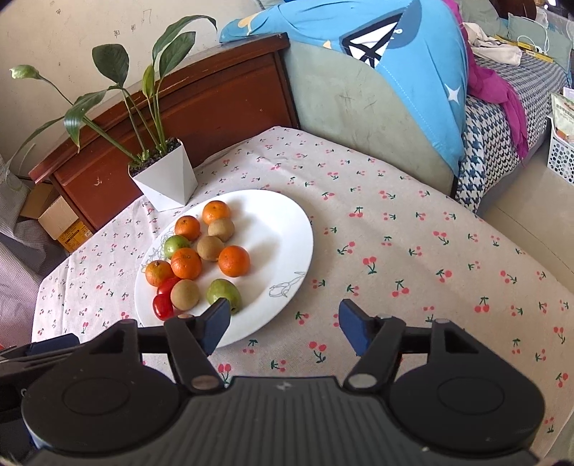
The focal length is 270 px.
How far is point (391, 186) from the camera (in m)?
0.28
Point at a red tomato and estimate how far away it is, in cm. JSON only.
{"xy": [162, 304], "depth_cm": 22.5}
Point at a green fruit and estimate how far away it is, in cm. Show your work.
Location: (220, 288)
Edge pixels: (208, 287), (242, 302)
Apparent span = sqrt((242 - 208)^2 + (302 - 287)^2) = 37 px
Real span ≈ 3.1 cm
Depth = focal length * real span / apparent span = 270 * 3.1 / 37 = 22.6 cm
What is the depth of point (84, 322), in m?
0.27
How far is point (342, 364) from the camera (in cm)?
17.8
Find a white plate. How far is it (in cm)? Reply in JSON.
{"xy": [273, 230], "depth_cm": 27.9}
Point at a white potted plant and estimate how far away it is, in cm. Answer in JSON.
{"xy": [162, 170], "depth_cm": 33.0}
